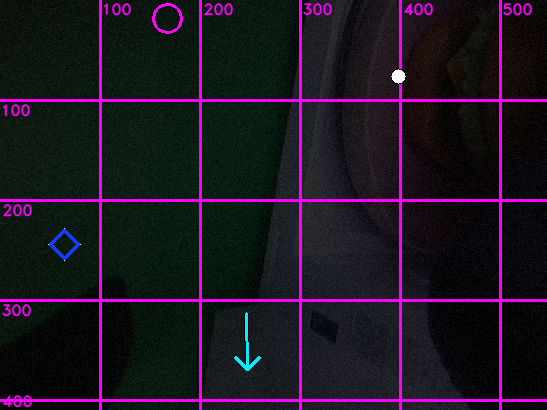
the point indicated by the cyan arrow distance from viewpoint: 24.9 centimetres
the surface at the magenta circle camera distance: 24.6 centimetres
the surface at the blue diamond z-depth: 22.9 centimetres
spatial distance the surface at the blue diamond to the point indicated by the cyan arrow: 12.3 centimetres
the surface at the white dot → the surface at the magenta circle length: 15.2 centimetres
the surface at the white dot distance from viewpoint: 28.9 centimetres
